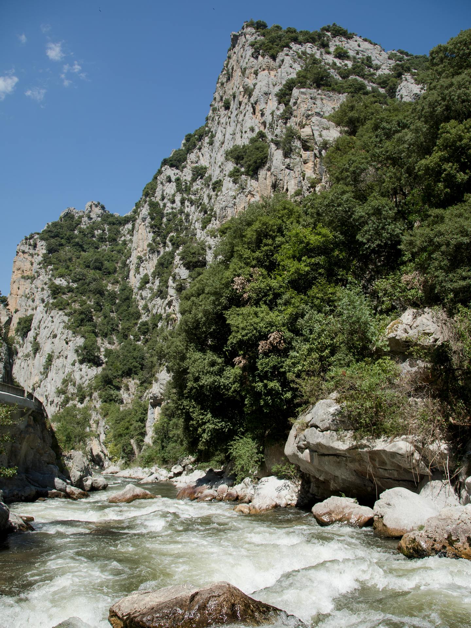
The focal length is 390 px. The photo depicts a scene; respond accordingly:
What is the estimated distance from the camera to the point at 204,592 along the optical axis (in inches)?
219

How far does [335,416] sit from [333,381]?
4.19ft

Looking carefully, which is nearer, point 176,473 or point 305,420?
point 305,420

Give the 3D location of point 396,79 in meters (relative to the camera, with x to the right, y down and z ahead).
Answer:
(24.47, -35.61, 58.81)

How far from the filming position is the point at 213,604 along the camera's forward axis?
210 inches

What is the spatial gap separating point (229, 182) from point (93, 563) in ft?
181

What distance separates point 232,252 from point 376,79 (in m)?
53.8

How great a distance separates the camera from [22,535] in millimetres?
10758

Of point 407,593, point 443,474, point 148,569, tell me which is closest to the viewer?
point 407,593

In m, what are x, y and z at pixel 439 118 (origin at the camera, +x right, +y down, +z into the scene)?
(9.20, -8.82, 17.50)

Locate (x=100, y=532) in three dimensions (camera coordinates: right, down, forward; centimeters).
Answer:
(-396, 643, 1139)

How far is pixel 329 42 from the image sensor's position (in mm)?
73625

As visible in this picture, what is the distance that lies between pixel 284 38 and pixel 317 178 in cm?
4830

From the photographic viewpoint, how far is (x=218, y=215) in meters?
55.2

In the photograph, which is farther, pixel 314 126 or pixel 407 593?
pixel 314 126

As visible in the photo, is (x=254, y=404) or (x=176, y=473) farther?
(x=176, y=473)

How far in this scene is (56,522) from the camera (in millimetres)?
13102

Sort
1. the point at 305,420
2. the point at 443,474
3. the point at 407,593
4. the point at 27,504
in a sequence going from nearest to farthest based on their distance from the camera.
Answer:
the point at 407,593 < the point at 443,474 < the point at 305,420 < the point at 27,504

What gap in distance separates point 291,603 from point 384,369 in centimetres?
838

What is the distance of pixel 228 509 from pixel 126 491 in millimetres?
7283

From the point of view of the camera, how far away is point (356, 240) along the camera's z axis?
20.0 m

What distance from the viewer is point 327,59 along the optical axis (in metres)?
66.4

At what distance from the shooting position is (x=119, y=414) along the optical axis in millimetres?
71688
